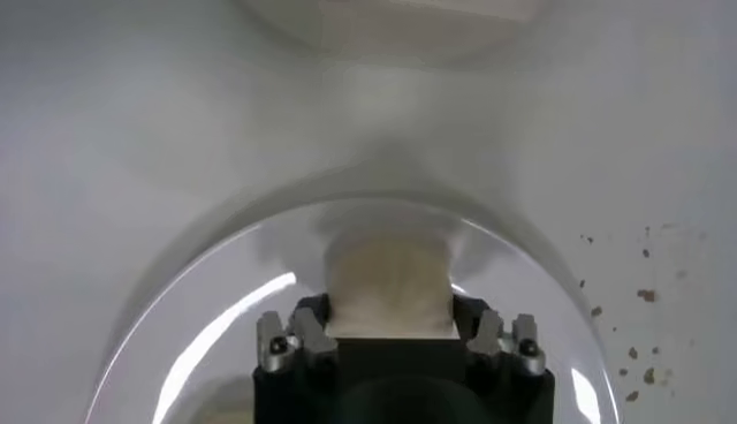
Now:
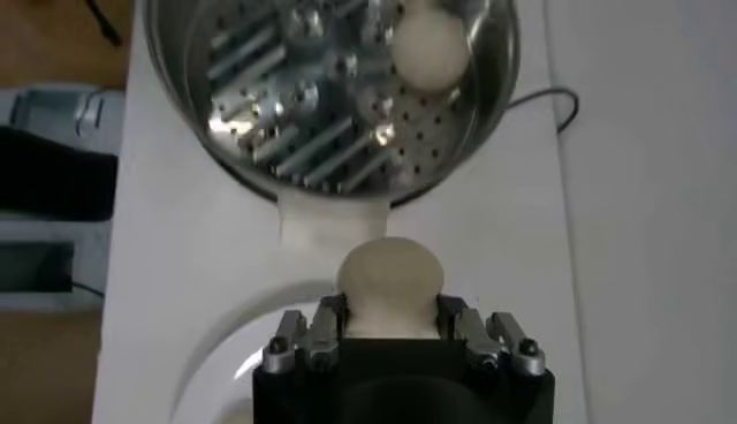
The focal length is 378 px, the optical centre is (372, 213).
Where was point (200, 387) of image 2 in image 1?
[142, 362]
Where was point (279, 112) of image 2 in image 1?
out of view
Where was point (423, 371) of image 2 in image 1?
on the gripper
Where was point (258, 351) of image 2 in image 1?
[255, 295]
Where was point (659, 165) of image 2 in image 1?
out of view
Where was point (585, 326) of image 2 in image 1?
out of view
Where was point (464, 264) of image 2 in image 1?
[632, 144]
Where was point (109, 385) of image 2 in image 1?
out of view
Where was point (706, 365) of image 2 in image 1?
out of view
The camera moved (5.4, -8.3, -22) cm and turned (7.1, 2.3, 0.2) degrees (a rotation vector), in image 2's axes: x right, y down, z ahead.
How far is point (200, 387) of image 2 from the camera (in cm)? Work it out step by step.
Match in image 1: (142, 362)
Lens distortion: small
With the camera's turn undone = (142, 362) rotated by (-7.1, -2.3, -0.2) degrees = (106, 425)
Disparity in x = 106 - 200 = -94 px
Pixels from centre = 106 - 372 = -266 px
Depth = (focal length × move right - pixels from centre × move ahead) / disparity = (378 × 5.4 - (-266) × (-22)) / (-94) = (2041.2 - 5852) / (-94) = -3810.8 / (-94) = 40.5 cm
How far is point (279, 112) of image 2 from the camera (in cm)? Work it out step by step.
Match in image 1: out of view, so can't triangulate
Depth ≈ 34.4 cm
